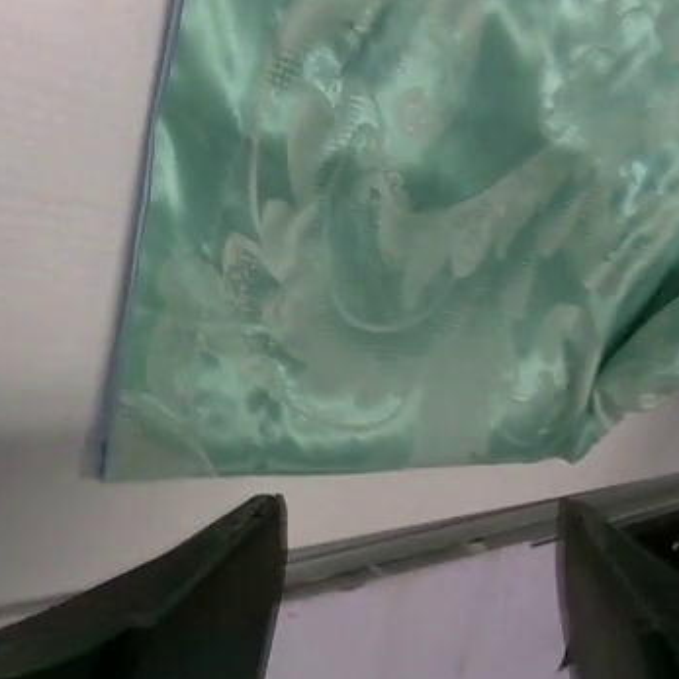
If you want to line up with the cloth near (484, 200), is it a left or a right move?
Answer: right
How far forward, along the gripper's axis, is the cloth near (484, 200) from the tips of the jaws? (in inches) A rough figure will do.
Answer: 8 inches
